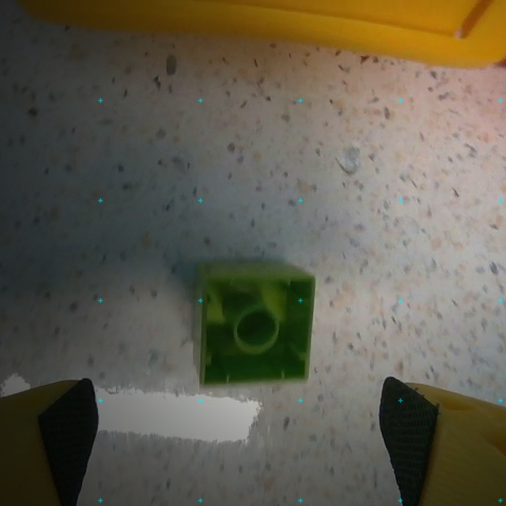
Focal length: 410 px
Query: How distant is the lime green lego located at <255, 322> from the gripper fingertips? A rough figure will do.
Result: 3cm
